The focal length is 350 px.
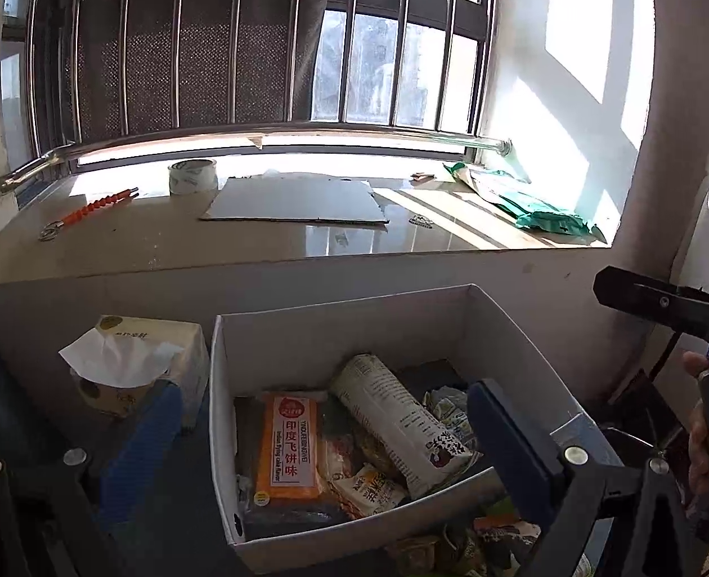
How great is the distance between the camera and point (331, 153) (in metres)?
0.877

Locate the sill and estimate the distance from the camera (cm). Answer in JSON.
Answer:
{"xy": [154, 241], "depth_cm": 40.1}

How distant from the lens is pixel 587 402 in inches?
43.53

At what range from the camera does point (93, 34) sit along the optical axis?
42.7cm

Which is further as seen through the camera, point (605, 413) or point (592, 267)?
point (605, 413)

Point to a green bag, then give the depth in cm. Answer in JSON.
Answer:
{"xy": [531, 207], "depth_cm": 59.0}

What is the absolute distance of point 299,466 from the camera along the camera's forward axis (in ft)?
0.882

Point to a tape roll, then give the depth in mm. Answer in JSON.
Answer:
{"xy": [192, 174], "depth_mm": 540}

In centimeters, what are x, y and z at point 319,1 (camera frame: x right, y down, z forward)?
(-6.0, -62.3, 55.8)

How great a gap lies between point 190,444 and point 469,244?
1.464 feet

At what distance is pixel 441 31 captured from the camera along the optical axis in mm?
667

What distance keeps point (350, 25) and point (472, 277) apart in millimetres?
598

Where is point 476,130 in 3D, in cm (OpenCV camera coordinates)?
(37.6, -46.9, 91.8)

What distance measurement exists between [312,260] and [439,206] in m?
0.312

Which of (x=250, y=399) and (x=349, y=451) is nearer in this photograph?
(x=349, y=451)

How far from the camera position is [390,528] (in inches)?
7.53

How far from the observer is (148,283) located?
348mm

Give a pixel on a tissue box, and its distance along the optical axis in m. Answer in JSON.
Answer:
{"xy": [140, 359], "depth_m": 0.278}

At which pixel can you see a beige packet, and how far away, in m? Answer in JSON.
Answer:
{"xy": [371, 492], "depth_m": 0.251}

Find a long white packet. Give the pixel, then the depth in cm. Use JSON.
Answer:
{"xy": [399, 418], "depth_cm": 29.2}

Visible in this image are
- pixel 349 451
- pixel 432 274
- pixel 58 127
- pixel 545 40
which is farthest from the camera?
pixel 545 40

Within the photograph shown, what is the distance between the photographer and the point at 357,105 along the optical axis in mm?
733

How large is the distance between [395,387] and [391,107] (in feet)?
2.218
